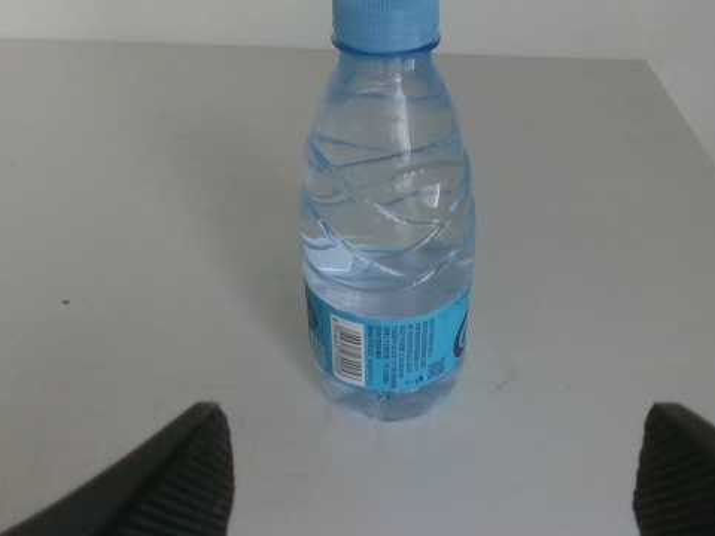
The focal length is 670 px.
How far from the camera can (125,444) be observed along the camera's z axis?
0.911 ft

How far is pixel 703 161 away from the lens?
0.455 m

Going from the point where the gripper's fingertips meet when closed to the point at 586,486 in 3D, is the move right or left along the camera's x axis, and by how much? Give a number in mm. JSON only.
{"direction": "right", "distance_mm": 75}

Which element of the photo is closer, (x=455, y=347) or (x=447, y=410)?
(x=455, y=347)

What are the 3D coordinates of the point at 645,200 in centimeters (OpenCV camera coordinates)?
(18.2, -4.3, 41.6)

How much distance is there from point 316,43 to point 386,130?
433mm

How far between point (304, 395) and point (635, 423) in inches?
5.62

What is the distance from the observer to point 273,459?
10.67 inches

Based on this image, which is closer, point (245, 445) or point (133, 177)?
point (245, 445)

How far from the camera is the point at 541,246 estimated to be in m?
0.379

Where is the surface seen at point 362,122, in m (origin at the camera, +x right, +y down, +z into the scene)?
(0.002, -0.045, 0.209)

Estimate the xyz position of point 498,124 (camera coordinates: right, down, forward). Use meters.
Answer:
(0.105, -0.107, 0.496)

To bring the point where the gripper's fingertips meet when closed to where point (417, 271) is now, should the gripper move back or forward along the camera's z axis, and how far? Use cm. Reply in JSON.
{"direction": "forward", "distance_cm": 11.5}

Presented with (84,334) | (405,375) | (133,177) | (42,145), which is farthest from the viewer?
(42,145)

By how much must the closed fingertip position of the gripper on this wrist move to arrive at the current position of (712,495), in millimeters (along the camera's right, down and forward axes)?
(34, 0, -28)

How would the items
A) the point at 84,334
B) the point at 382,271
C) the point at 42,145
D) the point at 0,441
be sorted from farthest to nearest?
the point at 42,145 → the point at 84,334 → the point at 0,441 → the point at 382,271

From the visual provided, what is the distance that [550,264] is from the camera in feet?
1.203

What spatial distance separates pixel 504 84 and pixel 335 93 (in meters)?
0.377

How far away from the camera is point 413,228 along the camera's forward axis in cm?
22.2

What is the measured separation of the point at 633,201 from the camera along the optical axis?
41.5 centimetres

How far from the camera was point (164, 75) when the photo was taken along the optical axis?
1.830ft

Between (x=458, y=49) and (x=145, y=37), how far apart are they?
27.8 centimetres

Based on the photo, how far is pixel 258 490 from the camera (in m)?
0.260

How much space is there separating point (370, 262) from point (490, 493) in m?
0.104

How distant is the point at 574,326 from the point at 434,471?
4.40 inches

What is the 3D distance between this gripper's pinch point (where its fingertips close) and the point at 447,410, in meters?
0.175

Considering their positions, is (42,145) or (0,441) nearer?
(0,441)
